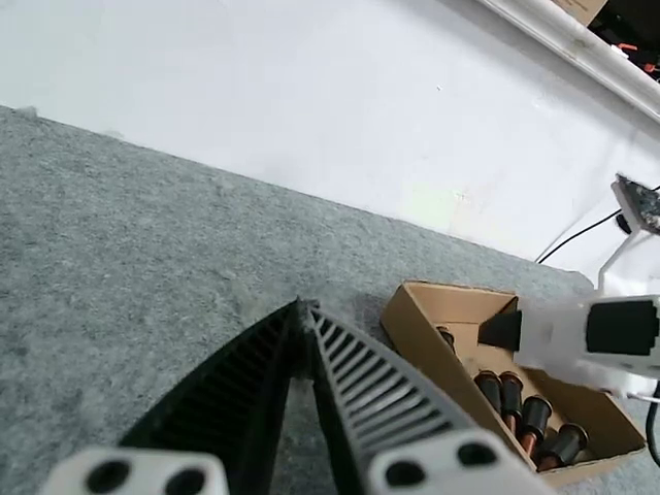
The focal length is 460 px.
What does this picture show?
A black ribbed gripper with white mounts is above a grey felt-like surface, with an open cardboard box of black cylindrical parts and a white robotic arm on the right.

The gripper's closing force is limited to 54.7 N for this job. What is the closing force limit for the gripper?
54.7 N

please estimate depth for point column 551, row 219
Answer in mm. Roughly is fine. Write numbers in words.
Six hundred fifty-three millimetres.

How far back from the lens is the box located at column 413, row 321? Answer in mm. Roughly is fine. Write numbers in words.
Three hundred thirty-nine millimetres.

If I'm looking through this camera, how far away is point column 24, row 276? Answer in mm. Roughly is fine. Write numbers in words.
Two hundred fifty-two millimetres.

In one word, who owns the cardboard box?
Unknown

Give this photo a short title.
Robot gripper near a cardboard box

